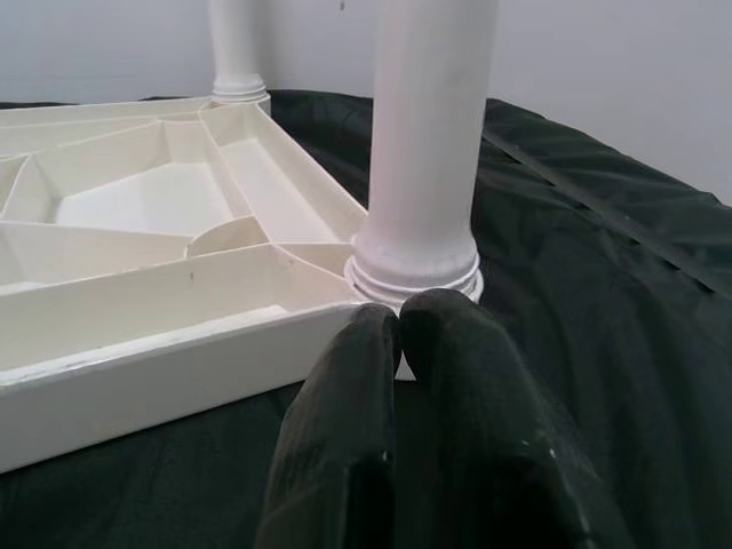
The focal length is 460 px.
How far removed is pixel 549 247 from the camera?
0.306m

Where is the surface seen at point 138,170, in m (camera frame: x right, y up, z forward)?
(-0.174, 0.076, 0.354)

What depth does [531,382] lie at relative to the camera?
0.208 ft

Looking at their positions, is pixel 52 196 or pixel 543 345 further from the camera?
pixel 52 196

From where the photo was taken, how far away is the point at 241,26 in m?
0.442

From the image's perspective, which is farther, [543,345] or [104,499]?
[543,345]

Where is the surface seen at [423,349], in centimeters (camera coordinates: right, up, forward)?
(1.1, -1.5, 8.5)

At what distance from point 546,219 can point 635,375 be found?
0.163 metres

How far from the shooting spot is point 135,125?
35.8 centimetres

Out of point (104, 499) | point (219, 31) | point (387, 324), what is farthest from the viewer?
point (219, 31)

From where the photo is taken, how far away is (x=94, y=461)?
150 mm

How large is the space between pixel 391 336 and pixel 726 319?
0.249 metres

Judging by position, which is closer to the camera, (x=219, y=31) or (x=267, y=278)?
(x=267, y=278)

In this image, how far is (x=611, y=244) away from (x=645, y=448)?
0.600 ft

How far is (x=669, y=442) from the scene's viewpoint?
0.170 meters

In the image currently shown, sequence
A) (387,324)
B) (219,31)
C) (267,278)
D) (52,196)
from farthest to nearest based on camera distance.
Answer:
(219,31) > (52,196) > (267,278) > (387,324)

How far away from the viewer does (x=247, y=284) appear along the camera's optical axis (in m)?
0.198

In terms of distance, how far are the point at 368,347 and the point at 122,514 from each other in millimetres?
117

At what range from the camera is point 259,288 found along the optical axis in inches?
7.83

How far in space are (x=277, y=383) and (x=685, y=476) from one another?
146 millimetres

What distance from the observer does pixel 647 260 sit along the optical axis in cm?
30.1

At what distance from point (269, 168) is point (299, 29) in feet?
0.599

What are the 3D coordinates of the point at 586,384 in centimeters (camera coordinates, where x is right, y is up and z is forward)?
(9.3, -4.8, 19.4)
